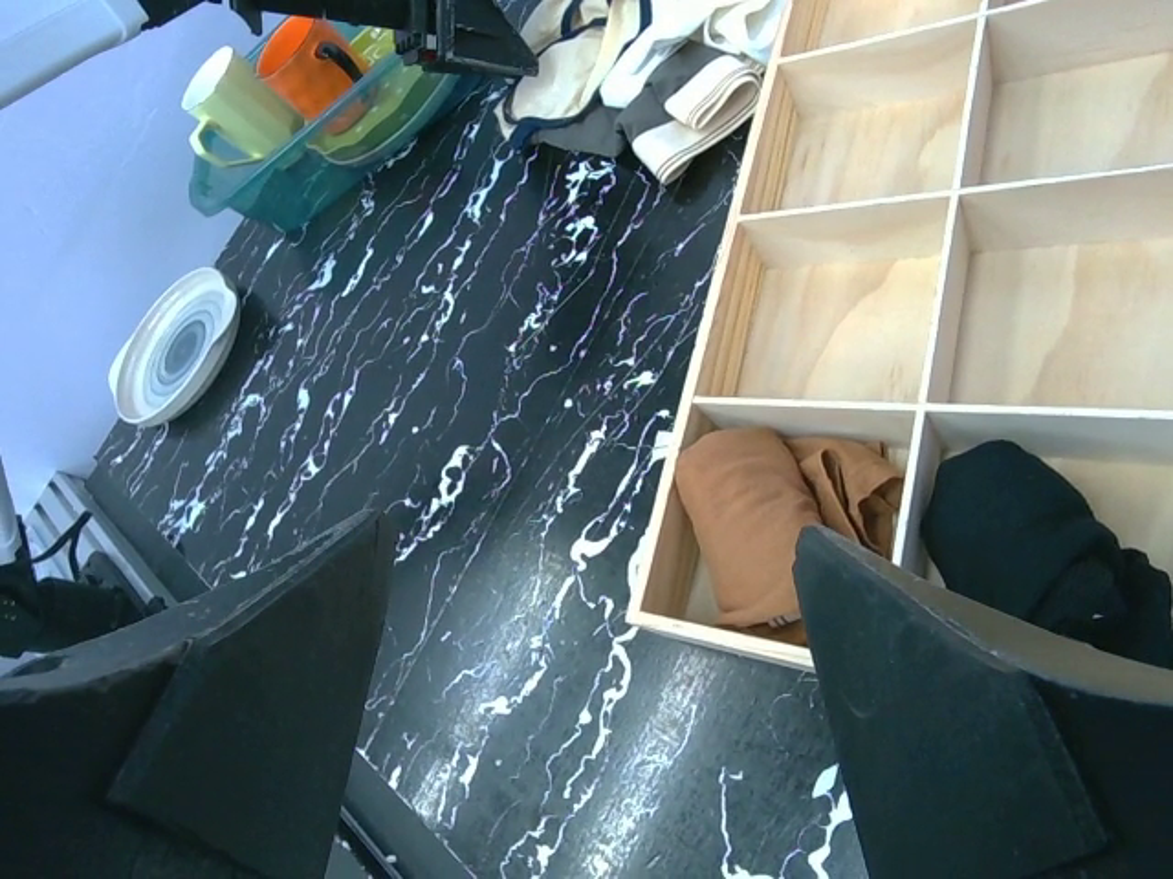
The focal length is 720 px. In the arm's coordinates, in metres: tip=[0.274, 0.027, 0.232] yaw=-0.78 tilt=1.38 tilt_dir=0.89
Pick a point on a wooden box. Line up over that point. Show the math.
Wooden box: at (942, 282)
Going straight down, the gripper lands at: (829, 689)
Offset right in the picture: about 0.087 m
Offset up in the picture: about 0.155 m
Picture right, in the arm's axes = (cos(yaw), sin(yaw)) = (cos(-0.78), sin(-0.78)) = (0.711, -0.703)
Picture up, in the arm's axes = (-sin(yaw), cos(yaw)) = (0.703, 0.711)
Move = offset right * picture right + offset up * picture up = 0.087 * (0.711, -0.703) + 0.155 * (0.703, 0.711) = (0.171, 0.049) m
Target = tip + move = (0.274, 0.027) + (0.171, 0.049) = (0.445, 0.076) m
Distance to move = sqrt(0.171^2 + 0.049^2) = 0.178 m
Lined up before moving (within 0.02 m)? 0.178 >= 0.02, so no
